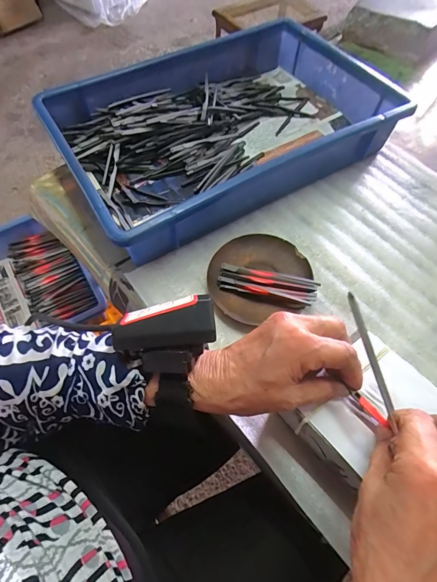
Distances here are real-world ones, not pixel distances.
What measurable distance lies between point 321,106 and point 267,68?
5.35 inches

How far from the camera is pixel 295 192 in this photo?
45.8cm

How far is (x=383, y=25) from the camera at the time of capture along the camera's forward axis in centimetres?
61.1

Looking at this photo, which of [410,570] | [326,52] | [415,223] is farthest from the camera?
[326,52]

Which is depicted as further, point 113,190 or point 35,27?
point 35,27

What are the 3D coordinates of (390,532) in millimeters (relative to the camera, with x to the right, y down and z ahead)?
(89, 125, 174)

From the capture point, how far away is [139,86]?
48.1 cm

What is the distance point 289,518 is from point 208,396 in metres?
0.174

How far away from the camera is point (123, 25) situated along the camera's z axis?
5.635 ft

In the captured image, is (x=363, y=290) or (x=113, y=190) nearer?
(x=363, y=290)

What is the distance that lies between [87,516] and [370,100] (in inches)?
23.20

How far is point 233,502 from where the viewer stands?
35.8cm

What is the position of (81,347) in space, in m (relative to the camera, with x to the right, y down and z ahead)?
(-0.104, 0.043, 0.256)

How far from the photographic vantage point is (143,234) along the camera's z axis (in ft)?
1.107

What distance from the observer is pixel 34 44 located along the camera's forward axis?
161.4cm

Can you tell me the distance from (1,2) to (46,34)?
7.83 inches

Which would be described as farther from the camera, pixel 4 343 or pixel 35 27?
pixel 35 27

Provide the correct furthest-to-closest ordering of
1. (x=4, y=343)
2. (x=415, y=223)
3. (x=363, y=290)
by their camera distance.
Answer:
(x=415, y=223) → (x=363, y=290) → (x=4, y=343)

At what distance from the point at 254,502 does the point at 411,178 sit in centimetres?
46.0

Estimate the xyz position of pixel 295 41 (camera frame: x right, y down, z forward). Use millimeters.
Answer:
(125, -405, 545)

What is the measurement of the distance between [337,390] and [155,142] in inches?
15.50

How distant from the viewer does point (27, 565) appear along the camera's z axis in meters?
0.203

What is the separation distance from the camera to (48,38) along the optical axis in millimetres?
1671
